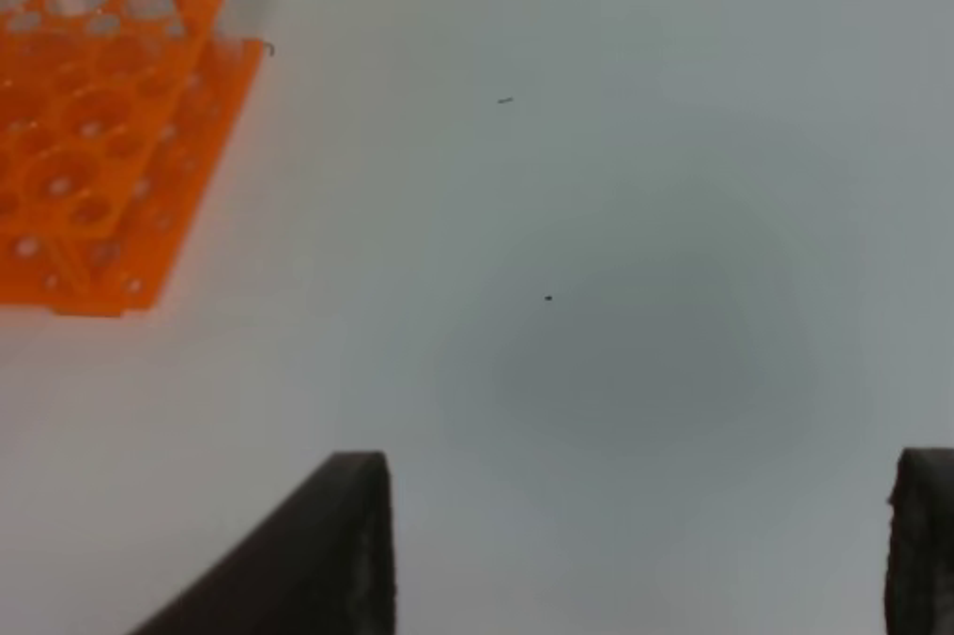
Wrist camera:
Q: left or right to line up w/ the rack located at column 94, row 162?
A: Left.
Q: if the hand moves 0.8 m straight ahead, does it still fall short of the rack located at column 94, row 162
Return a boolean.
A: False
